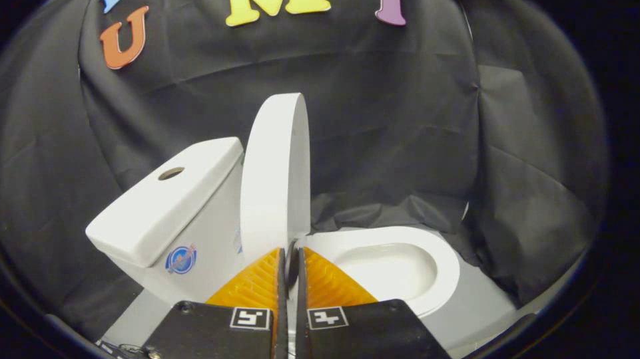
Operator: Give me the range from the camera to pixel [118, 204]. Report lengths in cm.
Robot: approximately 20.3 centimeters
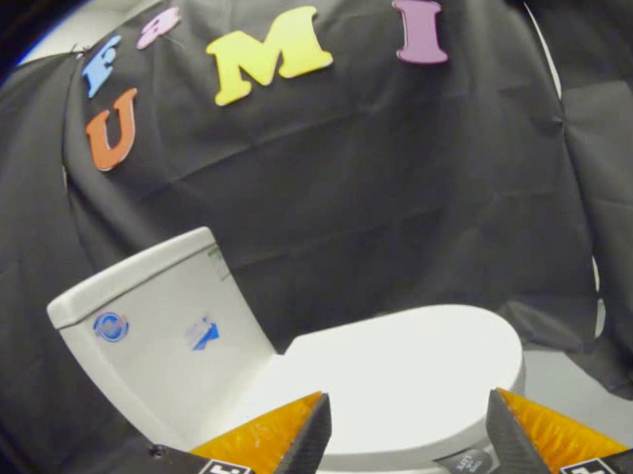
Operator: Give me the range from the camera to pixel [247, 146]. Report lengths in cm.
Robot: approximately 96.8 centimeters
